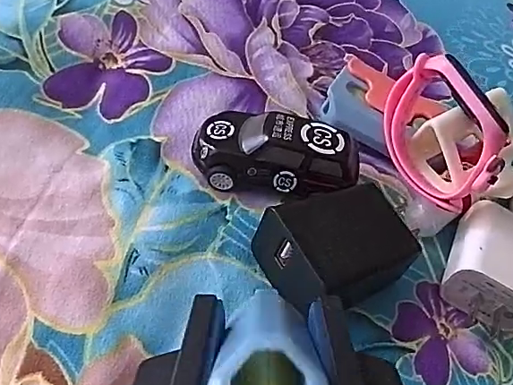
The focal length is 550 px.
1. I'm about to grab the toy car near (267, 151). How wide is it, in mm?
approx. 34 mm
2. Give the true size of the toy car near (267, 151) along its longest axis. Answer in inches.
approx. 3 in
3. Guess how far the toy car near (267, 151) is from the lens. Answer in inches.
approx. 9 in
